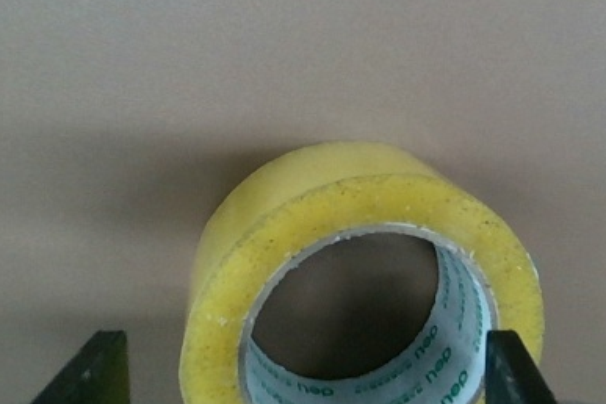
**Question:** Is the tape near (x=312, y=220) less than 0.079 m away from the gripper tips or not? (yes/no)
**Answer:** Yes.

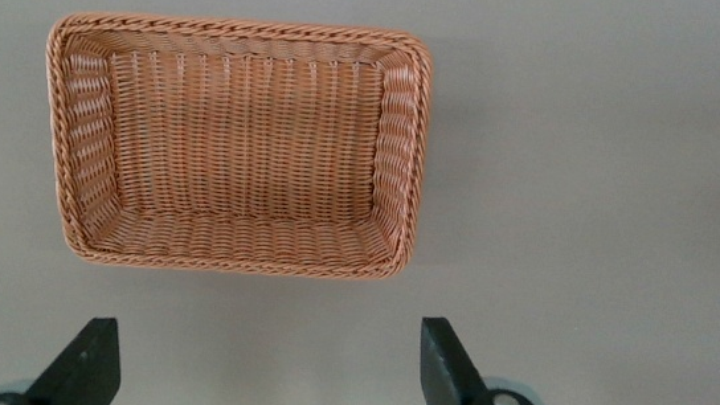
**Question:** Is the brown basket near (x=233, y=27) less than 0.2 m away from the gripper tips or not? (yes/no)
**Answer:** No.

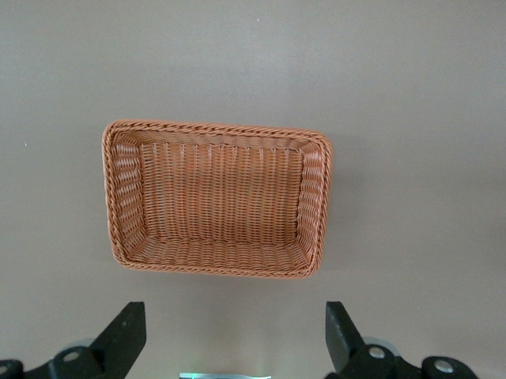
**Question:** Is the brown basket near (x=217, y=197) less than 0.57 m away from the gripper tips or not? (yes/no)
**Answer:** Yes.

